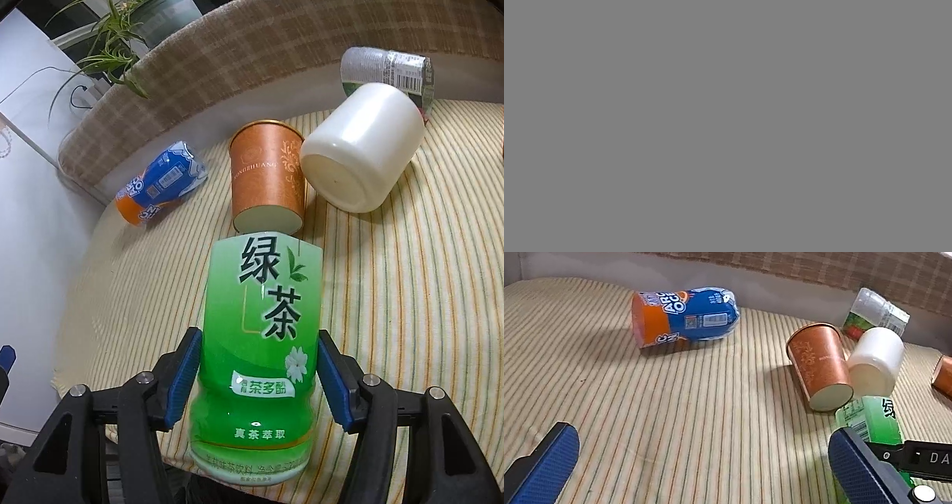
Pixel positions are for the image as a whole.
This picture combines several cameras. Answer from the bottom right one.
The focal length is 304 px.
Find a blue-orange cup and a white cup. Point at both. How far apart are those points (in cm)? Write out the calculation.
Blue-orange cup: at (682, 321), depth ≈ 33.4 cm
White cup: at (876, 358), depth ≈ 29.8 cm
Gap across the image ≈ 22.1 cm
Depth gap = 33.4 - 29.8 = 3.6 cm
Total distance = √(gap across the image² + depth gap²) = √(22.1² + 3.6²) = 22.4 cm
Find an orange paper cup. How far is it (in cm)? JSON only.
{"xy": [820, 366], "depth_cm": 29.6}
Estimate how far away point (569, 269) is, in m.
0.464
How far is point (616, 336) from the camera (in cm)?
36.2
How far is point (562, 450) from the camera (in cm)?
9.3
